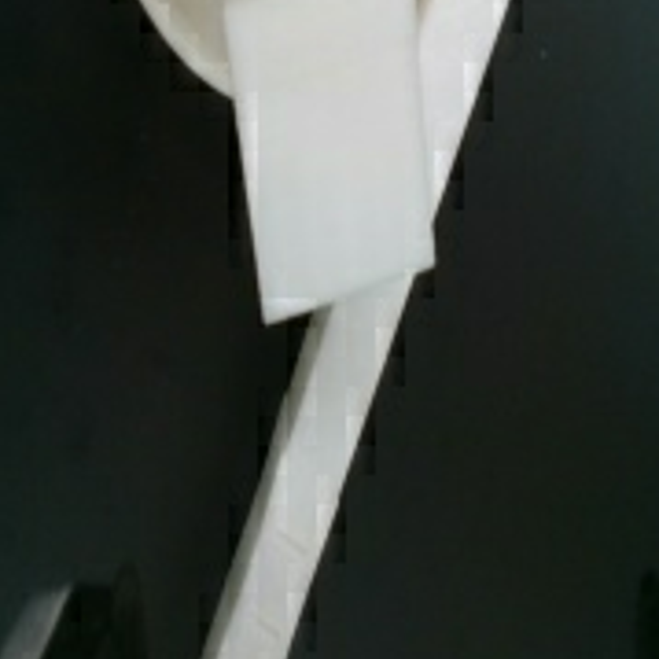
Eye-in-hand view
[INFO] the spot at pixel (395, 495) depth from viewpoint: 22.8cm
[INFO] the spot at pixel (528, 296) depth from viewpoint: 21.5cm
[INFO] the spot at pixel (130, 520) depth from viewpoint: 22.5cm
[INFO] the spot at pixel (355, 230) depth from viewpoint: 10.9cm
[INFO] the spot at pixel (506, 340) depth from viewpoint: 21.8cm
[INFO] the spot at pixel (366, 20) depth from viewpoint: 10.4cm
